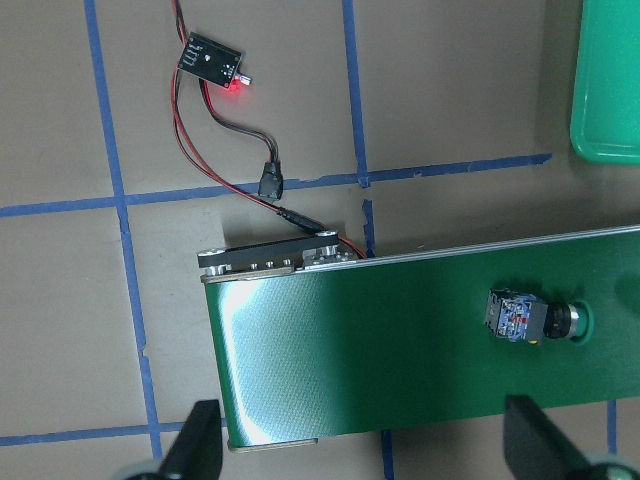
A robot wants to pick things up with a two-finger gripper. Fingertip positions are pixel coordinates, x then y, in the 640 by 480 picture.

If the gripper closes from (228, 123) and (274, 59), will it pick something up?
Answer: No

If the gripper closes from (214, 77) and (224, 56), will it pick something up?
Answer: No

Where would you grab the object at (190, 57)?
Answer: [[208, 95], [230, 37]]

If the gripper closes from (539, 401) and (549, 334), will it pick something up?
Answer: No

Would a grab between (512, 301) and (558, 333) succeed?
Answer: No

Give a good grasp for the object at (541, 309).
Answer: [[533, 350], [541, 281]]

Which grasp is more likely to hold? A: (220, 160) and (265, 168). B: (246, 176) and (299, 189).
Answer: B

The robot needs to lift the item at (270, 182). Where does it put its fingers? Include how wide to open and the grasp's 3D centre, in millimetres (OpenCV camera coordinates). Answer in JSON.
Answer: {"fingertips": [[250, 176], [294, 185]], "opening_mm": 43, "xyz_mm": [-48, -59, 449]}

